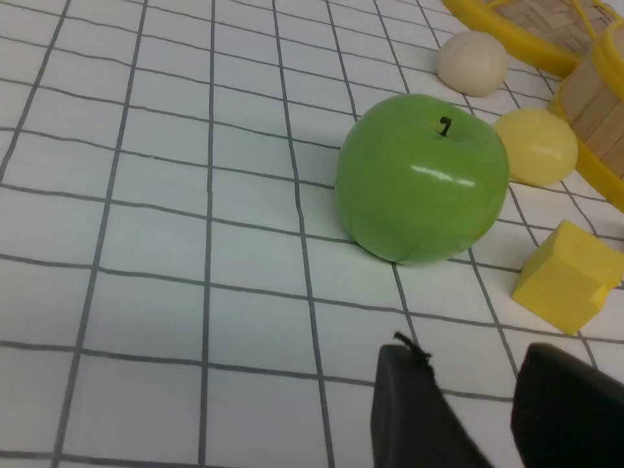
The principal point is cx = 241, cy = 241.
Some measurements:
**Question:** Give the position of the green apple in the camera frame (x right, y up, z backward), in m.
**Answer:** [0.074, 0.031, -0.243]

